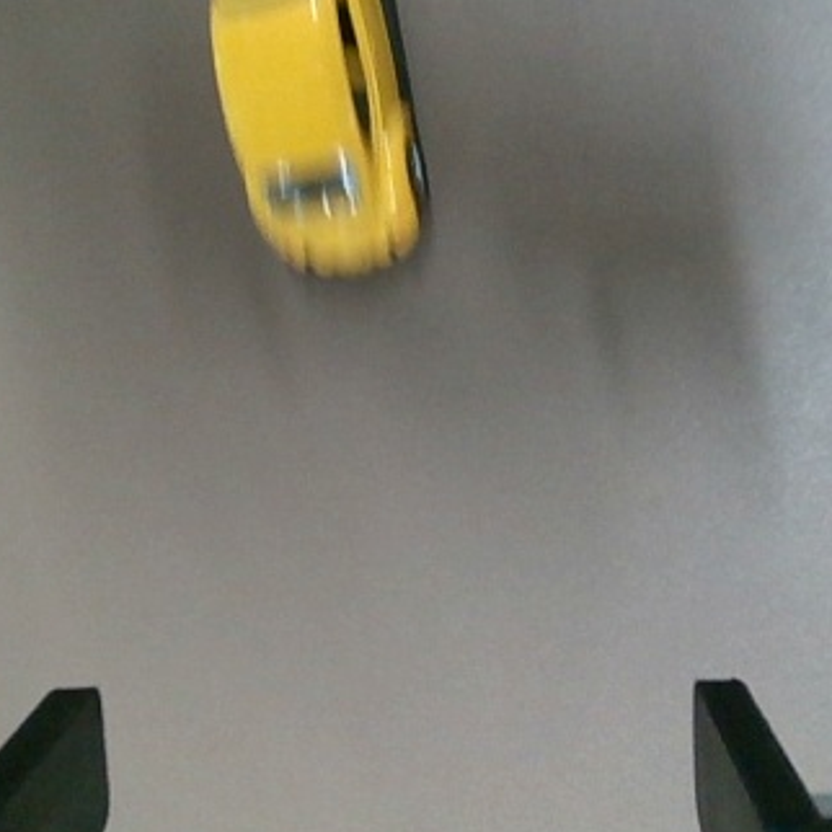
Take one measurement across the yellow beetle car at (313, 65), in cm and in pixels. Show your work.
Actual size ~ 4.8 cm
Endpoints: (217, 83), (400, 49)
Size in pixels = sqrt((400 - 217)**2 + (83 - 49)**2) = 186 px
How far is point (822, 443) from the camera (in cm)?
26.0
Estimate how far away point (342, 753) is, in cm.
30.6
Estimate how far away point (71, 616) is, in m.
0.320
